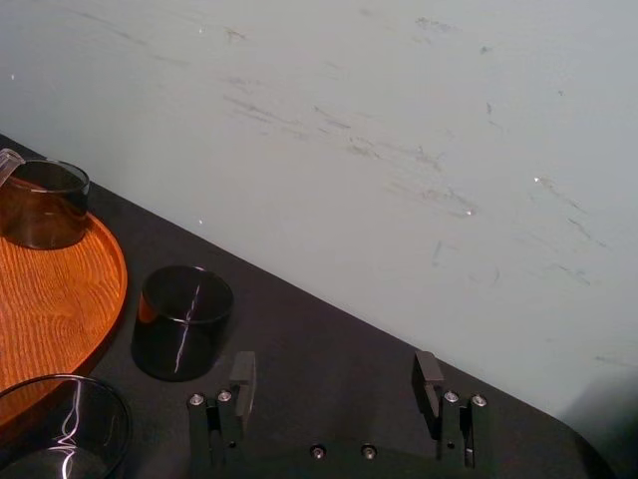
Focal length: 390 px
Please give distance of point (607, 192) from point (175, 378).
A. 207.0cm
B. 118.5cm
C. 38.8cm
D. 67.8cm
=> C
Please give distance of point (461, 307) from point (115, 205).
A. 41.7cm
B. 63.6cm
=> A
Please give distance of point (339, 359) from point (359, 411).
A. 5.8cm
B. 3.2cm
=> A
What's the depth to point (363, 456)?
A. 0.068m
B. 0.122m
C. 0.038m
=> B
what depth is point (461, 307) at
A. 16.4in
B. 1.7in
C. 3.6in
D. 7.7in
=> A
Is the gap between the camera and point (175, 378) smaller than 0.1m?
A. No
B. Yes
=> A
